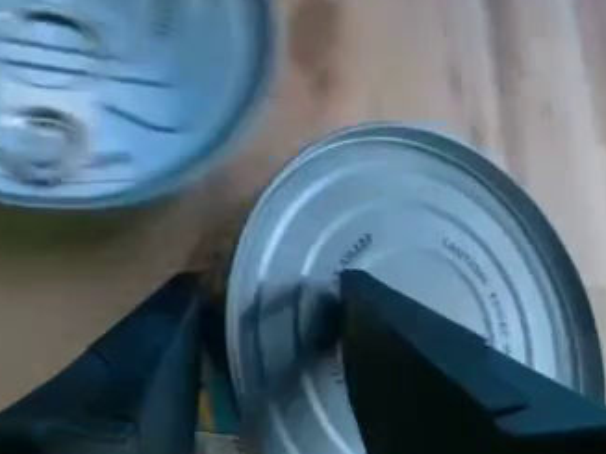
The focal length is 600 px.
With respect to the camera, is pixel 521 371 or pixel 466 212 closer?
pixel 521 371

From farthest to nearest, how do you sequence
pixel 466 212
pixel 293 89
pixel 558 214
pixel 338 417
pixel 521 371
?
pixel 558 214 → pixel 293 89 → pixel 466 212 → pixel 338 417 → pixel 521 371

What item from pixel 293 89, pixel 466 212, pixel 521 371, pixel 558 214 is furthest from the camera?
pixel 558 214

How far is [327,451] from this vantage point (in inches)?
4.11

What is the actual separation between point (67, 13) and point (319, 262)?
0.064 metres

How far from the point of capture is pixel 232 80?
113 millimetres

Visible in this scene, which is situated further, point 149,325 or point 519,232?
point 519,232

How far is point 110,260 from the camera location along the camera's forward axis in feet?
0.403

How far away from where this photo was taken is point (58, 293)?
0.380 ft

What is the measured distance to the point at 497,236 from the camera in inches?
5.21

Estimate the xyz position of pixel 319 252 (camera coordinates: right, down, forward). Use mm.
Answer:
(3, 5, 112)

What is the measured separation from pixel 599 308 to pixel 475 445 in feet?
0.475

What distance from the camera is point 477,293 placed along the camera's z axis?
0.126 meters

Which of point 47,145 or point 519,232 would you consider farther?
point 519,232

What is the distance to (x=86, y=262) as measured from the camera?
0.394 feet

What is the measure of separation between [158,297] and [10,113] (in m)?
0.038

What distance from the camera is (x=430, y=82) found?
0.183 m

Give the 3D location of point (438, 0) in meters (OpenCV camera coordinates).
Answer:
(0.043, -0.072, 0.195)

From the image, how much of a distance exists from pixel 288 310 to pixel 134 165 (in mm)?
36

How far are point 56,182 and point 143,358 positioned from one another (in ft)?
0.117

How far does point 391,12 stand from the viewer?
0.184 metres

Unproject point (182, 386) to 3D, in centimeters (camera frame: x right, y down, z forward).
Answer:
(-1.6, 2.1, 7.8)
